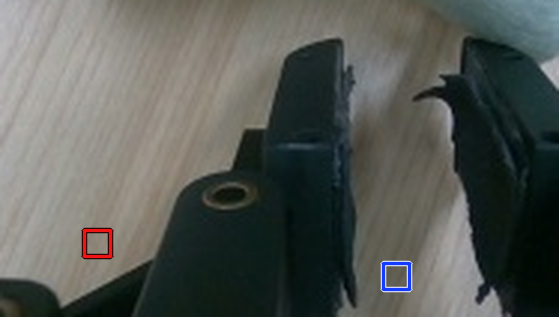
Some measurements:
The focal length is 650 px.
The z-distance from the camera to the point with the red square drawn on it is 10.9 centimeters.
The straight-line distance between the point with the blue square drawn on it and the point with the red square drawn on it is 5.0 centimeters.
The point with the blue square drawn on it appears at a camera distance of 11.2 centimeters.
